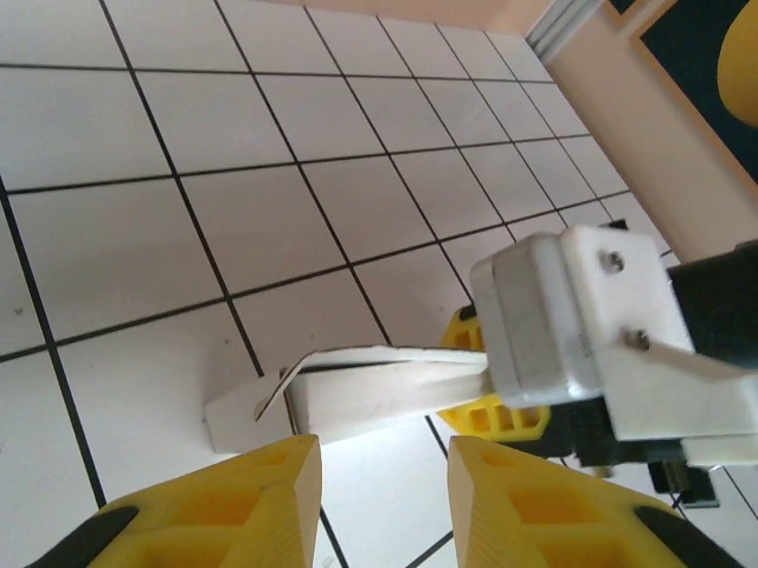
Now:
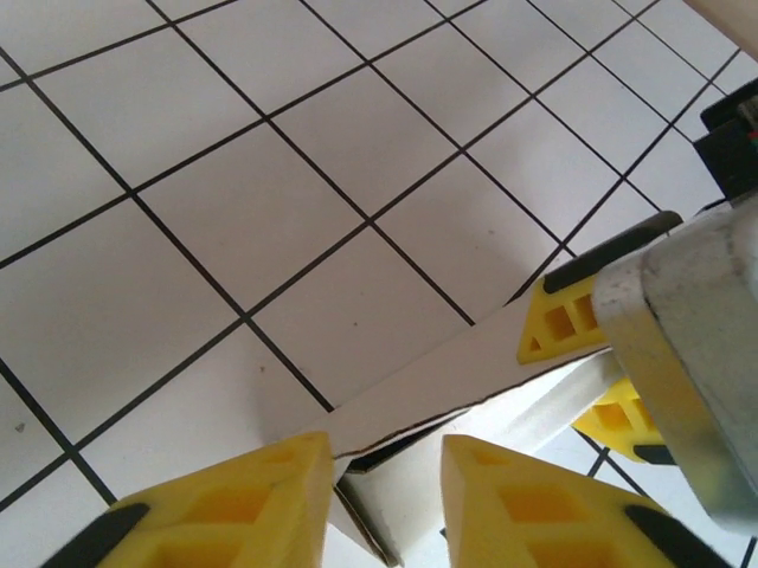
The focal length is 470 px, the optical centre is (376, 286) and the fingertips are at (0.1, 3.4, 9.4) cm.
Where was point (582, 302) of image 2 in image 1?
[475, 329]
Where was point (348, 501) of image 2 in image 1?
[288, 397]
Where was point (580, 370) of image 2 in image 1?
[467, 378]
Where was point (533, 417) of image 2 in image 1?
[426, 390]
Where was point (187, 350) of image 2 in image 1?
[173, 305]
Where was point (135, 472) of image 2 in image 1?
[97, 380]
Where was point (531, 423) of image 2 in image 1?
[423, 393]
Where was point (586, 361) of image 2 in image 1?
[473, 369]
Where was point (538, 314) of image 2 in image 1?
[452, 333]
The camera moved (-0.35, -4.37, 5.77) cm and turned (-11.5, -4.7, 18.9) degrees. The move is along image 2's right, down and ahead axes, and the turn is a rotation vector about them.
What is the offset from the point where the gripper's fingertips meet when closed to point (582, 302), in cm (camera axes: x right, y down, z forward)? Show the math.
Same point in image 1: (475, 329)
Lens distortion: small
Without the rotation = (475, 329) rotated by (11.5, 4.7, -18.9) degrees = (510, 194)
Disparity in y = 194 − 302 = -108 px
Pixels from centre = 194 − 286 = -92 px
Depth = (focal length × move down − pixels from centre × move ahead) / disparity = (470 × (-4.37) − (-92) × 5.77) / (-108) = (-2053.9 − (-530.84)) / (-108) = -1523.06 / (-108) = 14.1 cm
Right of the camera = (x − centre x) × depth / focal length = (582 − 376) × 14.1 / 470 = 6.2 cm
Down from the camera = (y − centre y) × depth / focal length = (302 − 286) × 14.1 / 470 = 0.5 cm
Offset = (right, down, depth) − fingertips = (6.2, 0.5, 14.1) − (0.1, 3.4, 9.4) = (6.1, -2.9, 4.7) cm
Between the fingers? no
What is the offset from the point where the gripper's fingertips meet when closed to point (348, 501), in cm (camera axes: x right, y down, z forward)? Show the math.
Same point in image 1: (288, 397)
Lens distortion: small
Without the rotation = (288, 397) rotated by (11.5, 4.7, -18.9) degrees = (353, 317)
Disparity in y = 317 − 501 = -184 px
Pixels from centre = 317 − 286 = 31 px
Depth = (focal length × move down − pixels from centre × move ahead) / disparity = (470 × (-4.37) − 31 × 5.77) / (-184) = (-2053.9 − 178.87) / (-184) = -2232.77 / (-184) = 12.1 cm
Right of the camera = (x − centre x) × depth / focal length = (348 − 376) × 12.1 / 470 = -0.7 cm
Down from the camera = (y − centre y) × depth / focal length = (501 − 286) × 12.1 / 470 = 5.5 cm
Offset = (right, down, depth) − fingertips = (-0.7, 5.5, 12.1) − (0.1, 3.4, 9.4) = (-0.8, 2.1, 2.7) cm
Between the fingers? no
